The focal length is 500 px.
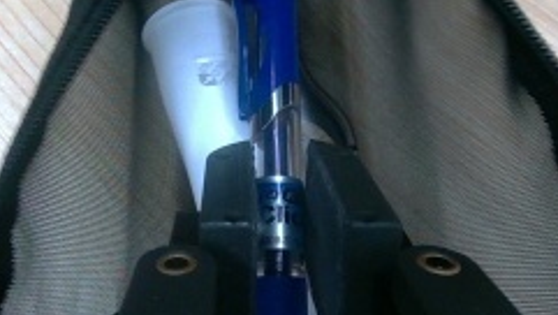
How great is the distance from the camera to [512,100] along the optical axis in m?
0.164

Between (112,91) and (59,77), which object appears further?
(112,91)

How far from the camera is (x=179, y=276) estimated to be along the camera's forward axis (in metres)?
0.069

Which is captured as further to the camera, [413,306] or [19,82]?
[19,82]

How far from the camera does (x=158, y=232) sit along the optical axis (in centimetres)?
14.3

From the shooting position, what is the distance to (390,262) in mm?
77

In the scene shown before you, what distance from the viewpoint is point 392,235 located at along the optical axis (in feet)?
0.252

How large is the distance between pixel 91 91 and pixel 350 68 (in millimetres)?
81

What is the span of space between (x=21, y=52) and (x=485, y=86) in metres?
0.149

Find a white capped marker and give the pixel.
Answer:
[193,84]

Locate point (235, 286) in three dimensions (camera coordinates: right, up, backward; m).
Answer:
(-0.007, -0.020, -0.078)

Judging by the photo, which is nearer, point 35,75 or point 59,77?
point 59,77

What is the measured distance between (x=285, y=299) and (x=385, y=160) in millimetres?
76

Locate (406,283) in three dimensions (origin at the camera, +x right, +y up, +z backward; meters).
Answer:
(0.017, -0.017, -0.071)

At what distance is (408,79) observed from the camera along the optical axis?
0.537 ft

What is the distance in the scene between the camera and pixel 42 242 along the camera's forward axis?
140 mm

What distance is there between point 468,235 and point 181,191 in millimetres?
85

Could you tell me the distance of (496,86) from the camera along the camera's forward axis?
16.5cm

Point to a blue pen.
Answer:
(267, 49)
